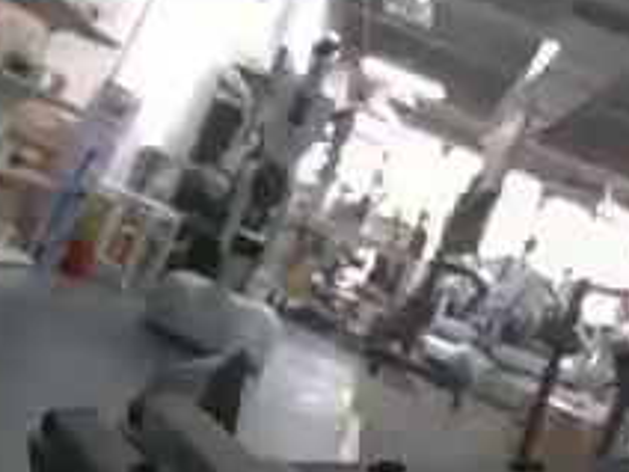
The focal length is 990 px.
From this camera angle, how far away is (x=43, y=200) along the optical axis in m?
4.420

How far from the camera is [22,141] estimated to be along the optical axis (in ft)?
13.419

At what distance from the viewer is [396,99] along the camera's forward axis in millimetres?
9034

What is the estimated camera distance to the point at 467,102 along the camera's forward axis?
909.2cm
